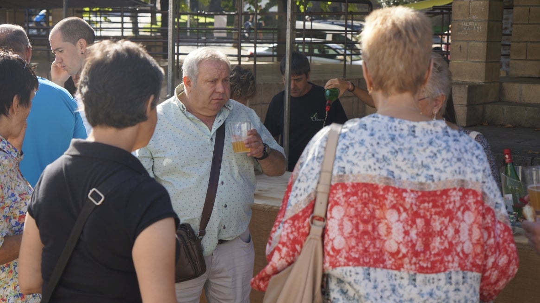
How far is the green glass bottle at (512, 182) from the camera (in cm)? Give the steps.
Endpoints: (503, 150), (520, 216)
Physical size ~ 29.5 cm
Size in pixels = sqrt((520 - 503)**2 + (216 - 150)**2) = 68 px
Focal length ~ 660 px
Distance from the camera = focal length * physical size / size in pixels = 660 * 29.5 / 68 = 286.3 cm
